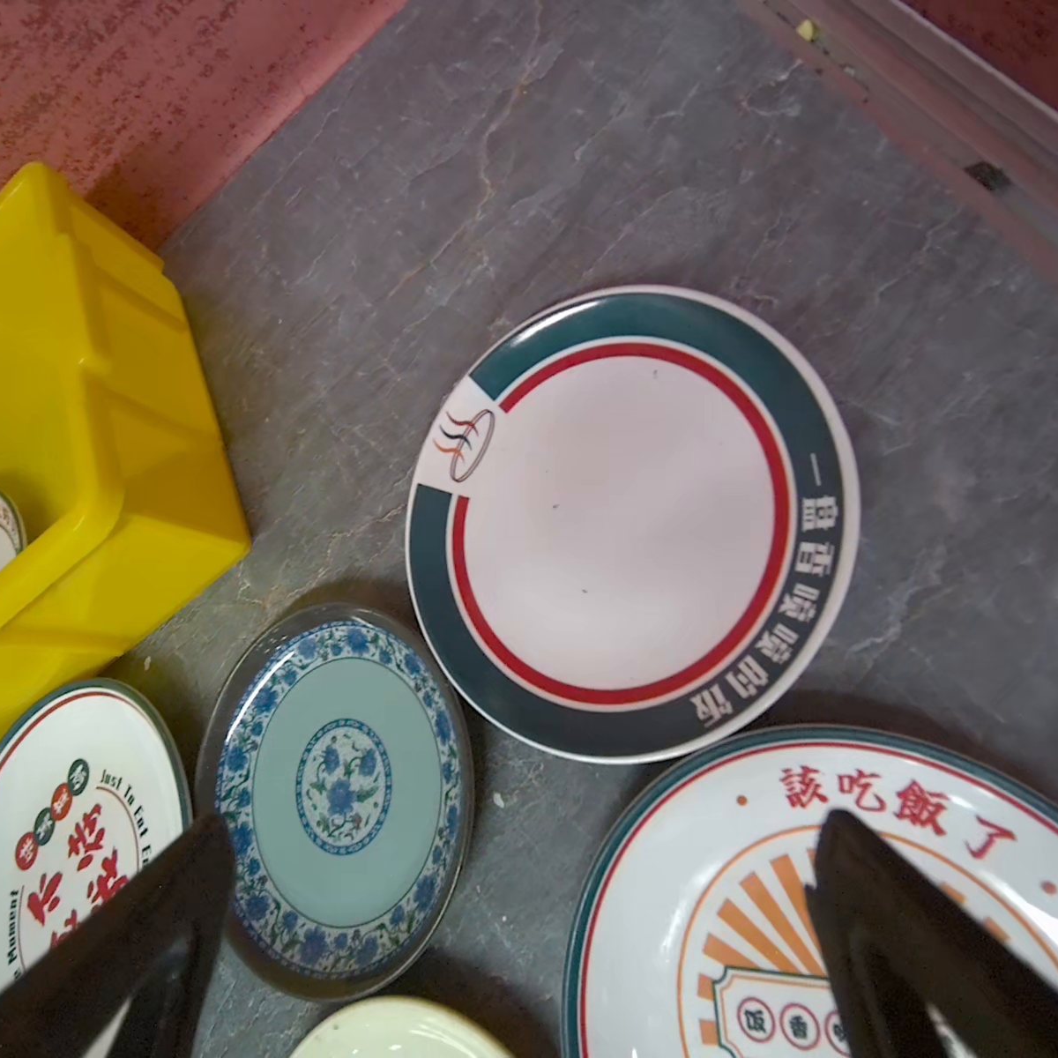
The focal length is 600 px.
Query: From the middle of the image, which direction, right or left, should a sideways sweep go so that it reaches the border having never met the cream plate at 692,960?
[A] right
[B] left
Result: [B]
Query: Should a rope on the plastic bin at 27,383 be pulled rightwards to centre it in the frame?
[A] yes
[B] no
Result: [A]
